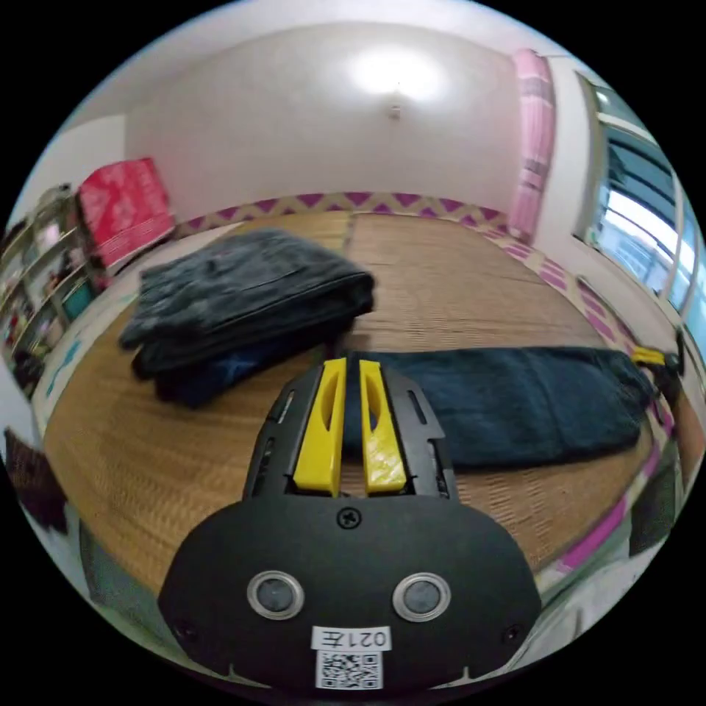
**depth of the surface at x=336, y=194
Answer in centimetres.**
Somewhere near 154.4 centimetres.

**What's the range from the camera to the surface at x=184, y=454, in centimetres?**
Around 18.9 centimetres.

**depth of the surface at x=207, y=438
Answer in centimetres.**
Roughly 21.0 centimetres from the viewpoint.

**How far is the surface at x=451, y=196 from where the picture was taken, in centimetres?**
I'd say 153.3 centimetres.

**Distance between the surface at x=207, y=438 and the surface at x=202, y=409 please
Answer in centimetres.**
Straight line: 4.8 centimetres.

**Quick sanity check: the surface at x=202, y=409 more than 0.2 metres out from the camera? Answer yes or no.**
Yes

